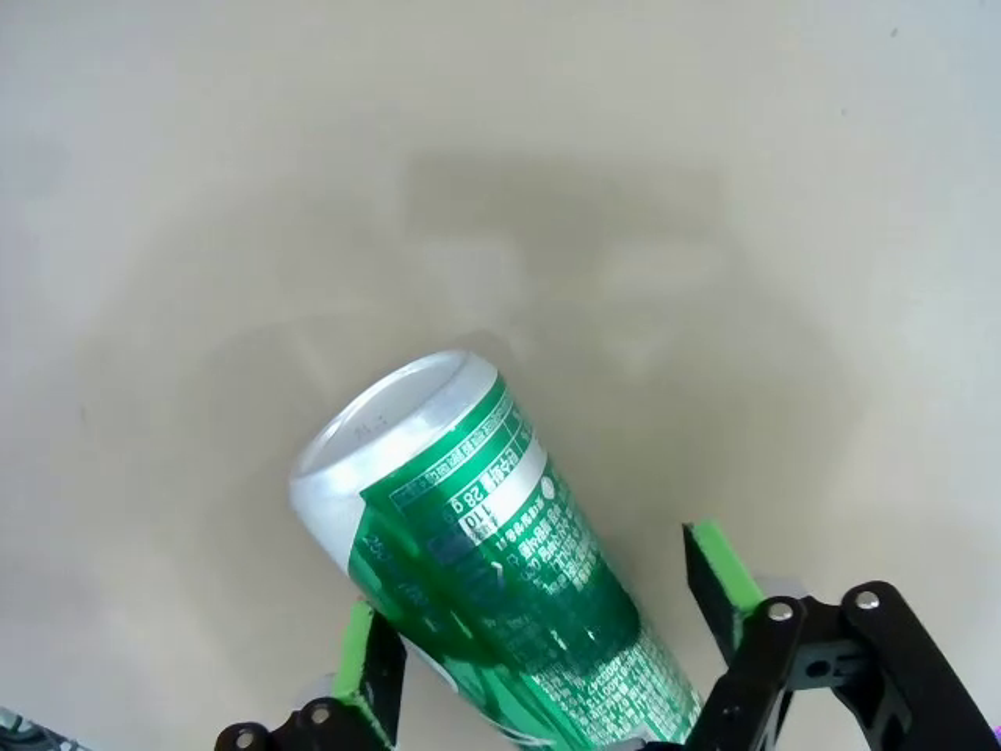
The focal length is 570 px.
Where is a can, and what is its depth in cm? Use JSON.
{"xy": [491, 571], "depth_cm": 9.3}
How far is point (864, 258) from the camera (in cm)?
13.2
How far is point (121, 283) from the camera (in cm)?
11.1
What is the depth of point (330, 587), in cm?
14.0
